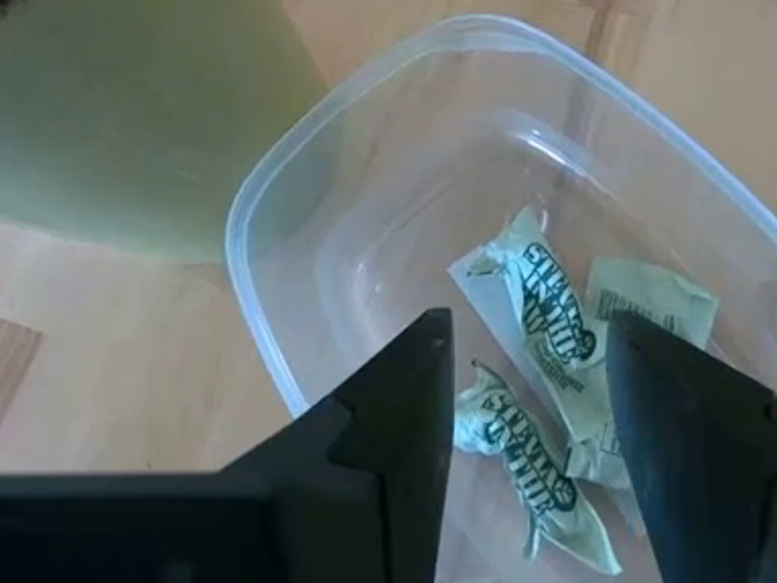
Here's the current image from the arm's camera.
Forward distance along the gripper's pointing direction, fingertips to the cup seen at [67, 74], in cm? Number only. 1
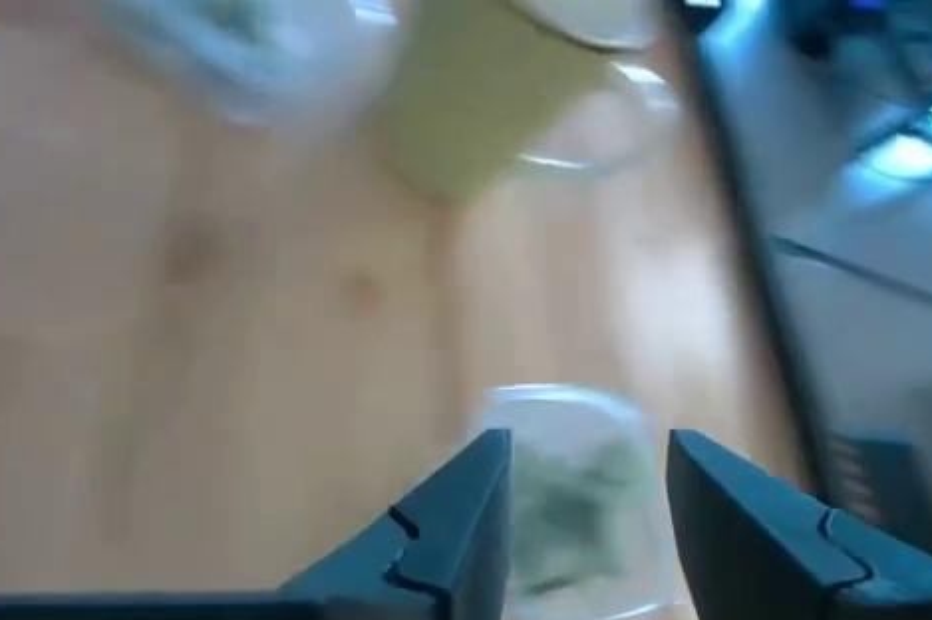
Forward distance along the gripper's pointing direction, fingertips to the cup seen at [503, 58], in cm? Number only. 18
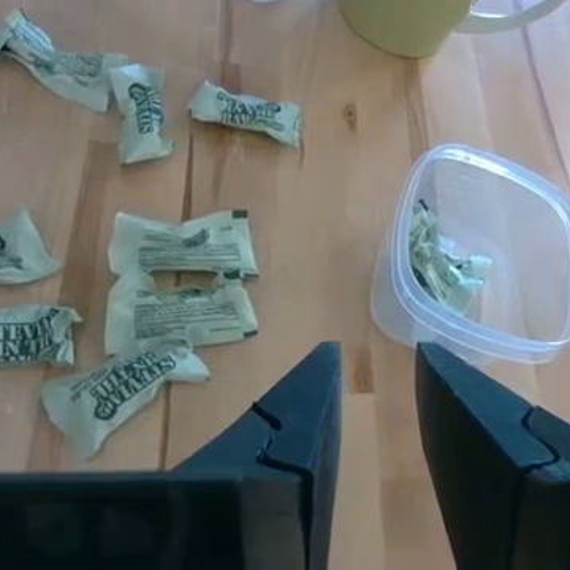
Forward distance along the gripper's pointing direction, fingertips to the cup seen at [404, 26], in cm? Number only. 24
